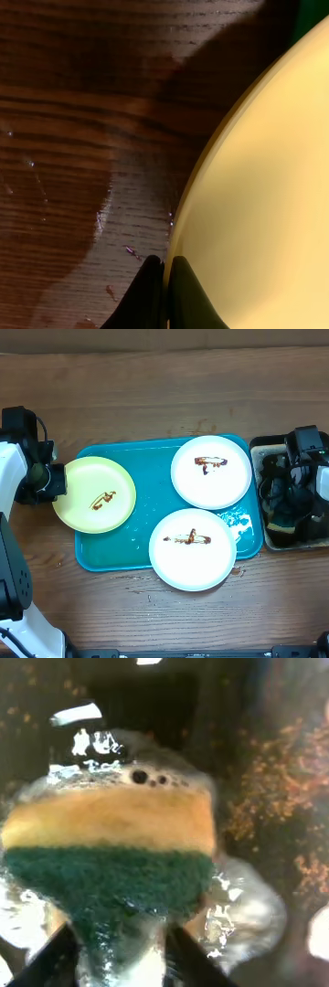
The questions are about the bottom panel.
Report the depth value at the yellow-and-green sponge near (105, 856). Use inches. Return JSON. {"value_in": 2.7}
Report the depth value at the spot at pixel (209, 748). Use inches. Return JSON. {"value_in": 3.2}
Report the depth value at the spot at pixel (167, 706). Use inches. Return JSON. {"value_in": 3.0}
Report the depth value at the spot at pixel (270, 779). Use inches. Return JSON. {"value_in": 3.4}
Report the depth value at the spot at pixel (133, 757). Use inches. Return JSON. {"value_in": 3.1}
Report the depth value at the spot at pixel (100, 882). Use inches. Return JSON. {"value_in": 2.8}
